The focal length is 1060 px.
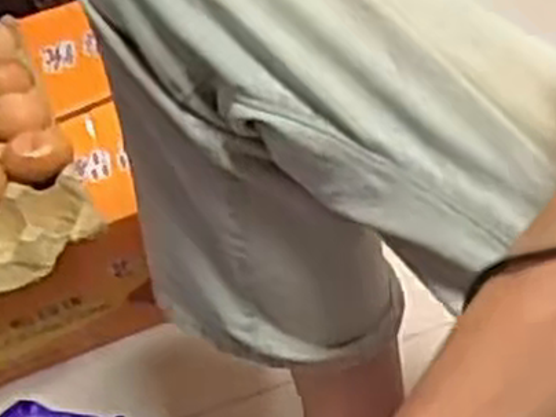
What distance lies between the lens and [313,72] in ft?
1.676

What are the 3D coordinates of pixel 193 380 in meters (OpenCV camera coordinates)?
(-0.076, 0.159, 1.010)

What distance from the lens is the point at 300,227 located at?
2.072 ft

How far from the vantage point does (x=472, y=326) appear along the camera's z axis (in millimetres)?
477

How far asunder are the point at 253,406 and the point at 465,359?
0.526 m

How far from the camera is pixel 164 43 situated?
0.526 meters

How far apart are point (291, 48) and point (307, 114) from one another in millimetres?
34

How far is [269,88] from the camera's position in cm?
52.0

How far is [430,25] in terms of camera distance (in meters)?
0.519

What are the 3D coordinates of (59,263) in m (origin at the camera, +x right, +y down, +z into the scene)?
(-0.172, 0.043, 0.880)

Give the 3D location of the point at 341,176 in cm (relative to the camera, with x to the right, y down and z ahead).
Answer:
(3.3, -1.6, 53.3)

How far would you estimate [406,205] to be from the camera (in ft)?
1.730

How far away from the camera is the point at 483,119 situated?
51.6 cm

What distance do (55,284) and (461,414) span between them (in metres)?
0.508

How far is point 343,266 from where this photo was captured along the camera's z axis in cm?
65.8
